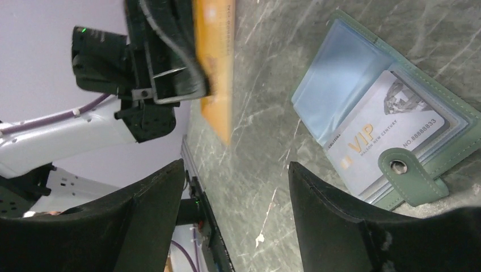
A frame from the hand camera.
**Tell me if the fingertips are on the left or right side of the card holder at (354,58) as seen in the image.**
Left

**Which way must the orange credit card move to reach the card holder at (354,58), left or right?**
Right

**Direction in the image for moving the orange credit card to the card holder at (354,58)? Answer up or down.**
Down

